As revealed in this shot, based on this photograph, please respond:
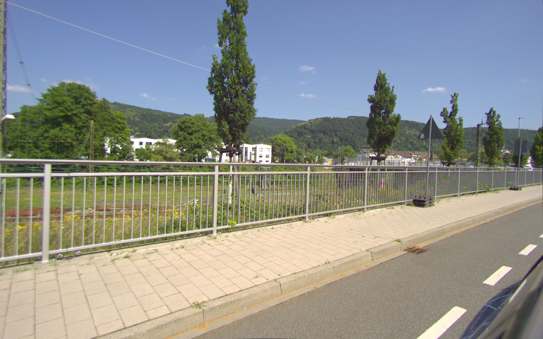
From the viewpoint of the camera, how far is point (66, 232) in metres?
29.5

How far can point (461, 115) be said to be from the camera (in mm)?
16014

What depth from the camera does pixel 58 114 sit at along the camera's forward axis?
64.7 m

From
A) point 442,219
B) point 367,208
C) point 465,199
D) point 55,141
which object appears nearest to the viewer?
point 442,219

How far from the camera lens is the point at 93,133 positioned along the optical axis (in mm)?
69323

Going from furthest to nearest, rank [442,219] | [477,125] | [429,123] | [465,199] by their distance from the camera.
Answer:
1. [477,125]
2. [465,199]
3. [429,123]
4. [442,219]

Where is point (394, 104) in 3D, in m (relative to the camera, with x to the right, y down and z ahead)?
(5.20, -2.46, 11.52)

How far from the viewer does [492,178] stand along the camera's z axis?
15.4m

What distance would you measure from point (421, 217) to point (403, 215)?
42 cm

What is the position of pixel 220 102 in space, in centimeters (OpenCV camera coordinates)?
(-121, -158, 721)

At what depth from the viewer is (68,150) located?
6734 centimetres

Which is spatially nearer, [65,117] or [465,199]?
[465,199]

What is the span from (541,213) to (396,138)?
16.7ft

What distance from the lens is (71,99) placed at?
70666mm

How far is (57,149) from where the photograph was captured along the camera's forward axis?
66.1 metres

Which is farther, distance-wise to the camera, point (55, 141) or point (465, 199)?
point (55, 141)

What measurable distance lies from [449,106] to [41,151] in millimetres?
81052

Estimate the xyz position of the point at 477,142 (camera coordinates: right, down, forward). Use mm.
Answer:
(32727, -3621, 43781)

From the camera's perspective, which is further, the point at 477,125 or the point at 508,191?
the point at 477,125

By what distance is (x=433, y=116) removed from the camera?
31.2 feet

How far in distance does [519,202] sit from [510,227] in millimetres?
5426

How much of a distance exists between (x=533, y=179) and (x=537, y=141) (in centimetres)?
1128

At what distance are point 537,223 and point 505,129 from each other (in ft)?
53.0
